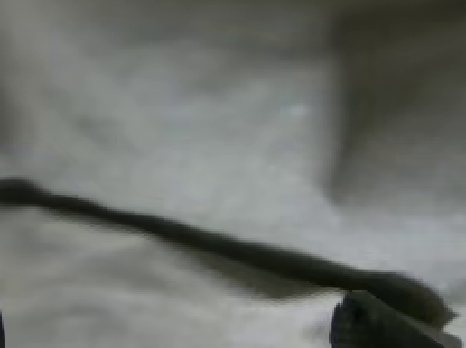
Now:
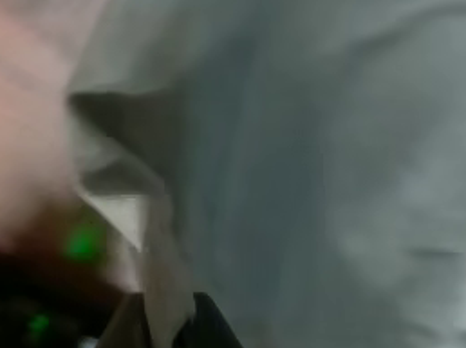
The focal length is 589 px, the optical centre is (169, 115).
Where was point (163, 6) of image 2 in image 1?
out of view
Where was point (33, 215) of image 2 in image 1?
out of view
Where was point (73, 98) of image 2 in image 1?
out of view
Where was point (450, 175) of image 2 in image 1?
out of view
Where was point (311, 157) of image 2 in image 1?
out of view
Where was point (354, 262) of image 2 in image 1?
out of view
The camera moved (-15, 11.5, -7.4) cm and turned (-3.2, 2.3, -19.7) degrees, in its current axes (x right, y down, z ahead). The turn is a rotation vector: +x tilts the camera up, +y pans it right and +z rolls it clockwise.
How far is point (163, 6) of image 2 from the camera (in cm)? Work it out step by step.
In image 1: out of view, so can't triangulate
Estimated depth ≈ 24.5 cm
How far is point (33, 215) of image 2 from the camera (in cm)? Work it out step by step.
In image 1: out of view, so can't triangulate
Estimated depth ≈ 32.6 cm
